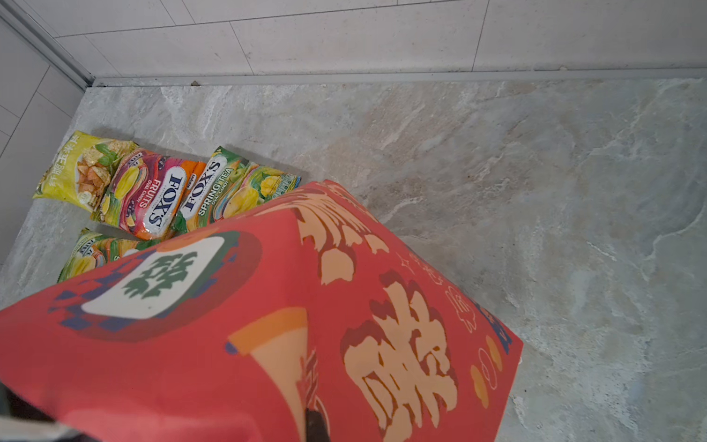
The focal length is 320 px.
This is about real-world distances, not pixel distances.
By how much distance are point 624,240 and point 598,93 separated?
0.161 m

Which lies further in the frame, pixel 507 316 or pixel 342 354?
pixel 507 316

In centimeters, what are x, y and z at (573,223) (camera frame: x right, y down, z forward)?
(21.7, 0.5, 36.1)

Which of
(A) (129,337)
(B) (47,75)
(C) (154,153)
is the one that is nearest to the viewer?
(A) (129,337)

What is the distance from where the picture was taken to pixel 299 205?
154 mm

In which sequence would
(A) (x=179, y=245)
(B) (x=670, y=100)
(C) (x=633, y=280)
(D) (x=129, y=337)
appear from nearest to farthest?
(D) (x=129, y=337)
(A) (x=179, y=245)
(C) (x=633, y=280)
(B) (x=670, y=100)

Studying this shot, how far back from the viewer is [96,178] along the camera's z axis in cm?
44.4

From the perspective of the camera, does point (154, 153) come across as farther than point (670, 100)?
Yes

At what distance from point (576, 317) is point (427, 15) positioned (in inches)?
13.62

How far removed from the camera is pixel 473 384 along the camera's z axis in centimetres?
16.5

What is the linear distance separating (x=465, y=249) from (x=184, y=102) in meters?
0.489

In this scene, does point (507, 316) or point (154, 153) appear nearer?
point (507, 316)

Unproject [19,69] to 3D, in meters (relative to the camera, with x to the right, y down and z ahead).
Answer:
(-0.620, -0.265, 0.513)

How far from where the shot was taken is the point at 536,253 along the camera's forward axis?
0.354 m

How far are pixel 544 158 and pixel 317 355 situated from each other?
37.3cm

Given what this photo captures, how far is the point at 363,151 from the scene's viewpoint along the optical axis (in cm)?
42.7

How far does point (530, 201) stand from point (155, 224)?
0.466m

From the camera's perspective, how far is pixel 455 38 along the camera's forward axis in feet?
1.424

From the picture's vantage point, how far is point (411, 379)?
13.4 cm

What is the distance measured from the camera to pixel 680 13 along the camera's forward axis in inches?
15.04

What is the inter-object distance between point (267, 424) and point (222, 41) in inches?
21.80

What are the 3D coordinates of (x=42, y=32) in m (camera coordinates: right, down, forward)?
(-0.575, -0.328, 0.522)

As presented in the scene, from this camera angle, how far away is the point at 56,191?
0.436 m
